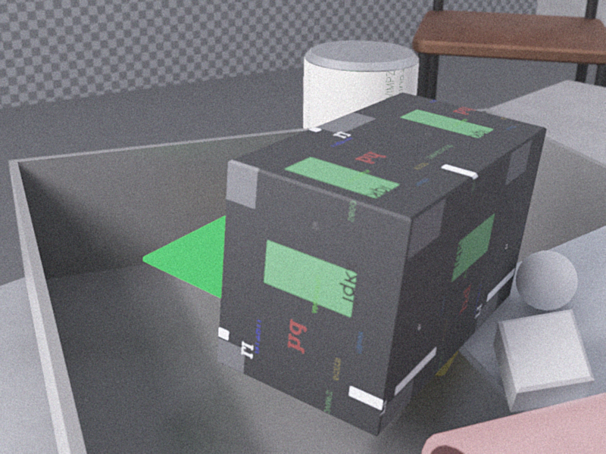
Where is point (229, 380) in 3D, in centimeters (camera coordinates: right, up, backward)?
(-3.4, -7.1, -38.2)

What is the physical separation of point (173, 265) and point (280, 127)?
2.377 m

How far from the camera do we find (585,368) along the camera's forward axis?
0.943 ft

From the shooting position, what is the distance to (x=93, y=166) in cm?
45.3

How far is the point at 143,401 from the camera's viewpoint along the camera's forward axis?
0.367 metres

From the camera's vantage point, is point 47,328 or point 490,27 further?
point 490,27

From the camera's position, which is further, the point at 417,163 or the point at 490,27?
the point at 490,27

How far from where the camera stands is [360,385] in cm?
26.3

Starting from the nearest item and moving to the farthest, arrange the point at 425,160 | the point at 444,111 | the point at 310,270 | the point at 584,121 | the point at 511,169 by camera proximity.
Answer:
the point at 310,270 → the point at 425,160 → the point at 511,169 → the point at 444,111 → the point at 584,121

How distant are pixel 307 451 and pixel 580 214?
0.223 metres

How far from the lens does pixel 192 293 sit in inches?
18.00

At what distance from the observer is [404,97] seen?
13.88 inches

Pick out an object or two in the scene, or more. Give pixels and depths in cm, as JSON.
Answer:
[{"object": "box", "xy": [372, 250], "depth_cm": 24.5}]

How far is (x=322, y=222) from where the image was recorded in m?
0.252

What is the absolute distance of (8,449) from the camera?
34.0 cm

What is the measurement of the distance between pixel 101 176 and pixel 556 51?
147.4 cm

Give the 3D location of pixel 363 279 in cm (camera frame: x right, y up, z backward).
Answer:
(1.8, -1.6, -25.0)

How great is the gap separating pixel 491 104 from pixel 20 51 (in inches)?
66.50
